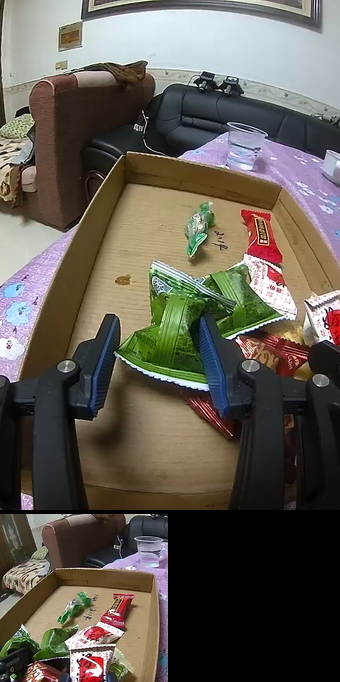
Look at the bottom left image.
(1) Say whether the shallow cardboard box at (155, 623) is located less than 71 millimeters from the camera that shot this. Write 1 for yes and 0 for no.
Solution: 0
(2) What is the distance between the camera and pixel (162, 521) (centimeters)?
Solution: 127.7 centimeters
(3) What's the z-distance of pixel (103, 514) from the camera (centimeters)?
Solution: 137.2 centimeters
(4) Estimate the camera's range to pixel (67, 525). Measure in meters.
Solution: 1.215 meters
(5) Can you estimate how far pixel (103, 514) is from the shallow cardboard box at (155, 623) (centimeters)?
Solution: 146.9 centimeters
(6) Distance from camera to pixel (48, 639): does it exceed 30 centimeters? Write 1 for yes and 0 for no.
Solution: 0
